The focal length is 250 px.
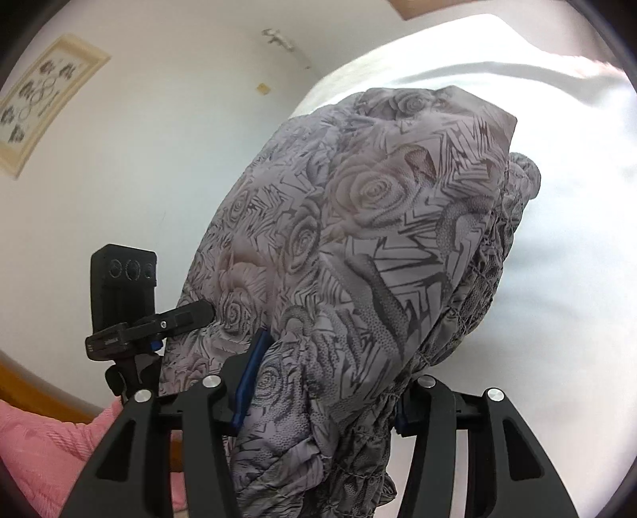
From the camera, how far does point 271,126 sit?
138.3cm

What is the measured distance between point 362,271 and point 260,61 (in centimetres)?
187.0

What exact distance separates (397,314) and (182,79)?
1.64m

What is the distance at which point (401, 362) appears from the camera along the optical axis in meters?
0.07

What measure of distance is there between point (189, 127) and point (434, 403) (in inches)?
58.86

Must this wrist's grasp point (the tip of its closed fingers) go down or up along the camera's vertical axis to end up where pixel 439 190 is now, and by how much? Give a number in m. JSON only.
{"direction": "up", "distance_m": 0.065}

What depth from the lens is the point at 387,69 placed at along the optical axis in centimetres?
48.2

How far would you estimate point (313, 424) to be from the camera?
74mm

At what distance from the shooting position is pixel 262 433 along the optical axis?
0.07 m

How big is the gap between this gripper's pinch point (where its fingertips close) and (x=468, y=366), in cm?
11.2

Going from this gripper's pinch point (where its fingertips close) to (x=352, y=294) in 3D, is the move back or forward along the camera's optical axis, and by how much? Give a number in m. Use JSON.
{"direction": "back", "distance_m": 0.045}

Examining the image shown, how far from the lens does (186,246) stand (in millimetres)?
1157

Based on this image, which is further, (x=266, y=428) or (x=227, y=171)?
(x=227, y=171)

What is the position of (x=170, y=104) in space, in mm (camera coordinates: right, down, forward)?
(-814, -913, 945)

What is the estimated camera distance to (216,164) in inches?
47.49

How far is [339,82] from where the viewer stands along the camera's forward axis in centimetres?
69.9

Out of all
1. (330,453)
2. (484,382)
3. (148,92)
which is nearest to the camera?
(330,453)

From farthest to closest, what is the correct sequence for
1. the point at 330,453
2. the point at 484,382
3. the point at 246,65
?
1. the point at 246,65
2. the point at 484,382
3. the point at 330,453

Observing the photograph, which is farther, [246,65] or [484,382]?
[246,65]

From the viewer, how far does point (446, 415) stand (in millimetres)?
61

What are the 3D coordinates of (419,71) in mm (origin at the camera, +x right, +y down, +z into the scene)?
(222, -431, 369)

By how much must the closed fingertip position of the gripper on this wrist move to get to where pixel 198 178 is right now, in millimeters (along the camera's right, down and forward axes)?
(-644, -529, 1020)

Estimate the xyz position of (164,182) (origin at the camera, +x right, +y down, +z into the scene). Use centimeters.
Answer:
(-78.4, -44.6, 102.7)

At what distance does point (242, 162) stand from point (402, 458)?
4.883ft

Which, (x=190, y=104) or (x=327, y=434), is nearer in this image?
(x=327, y=434)

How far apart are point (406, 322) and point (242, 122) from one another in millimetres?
1567
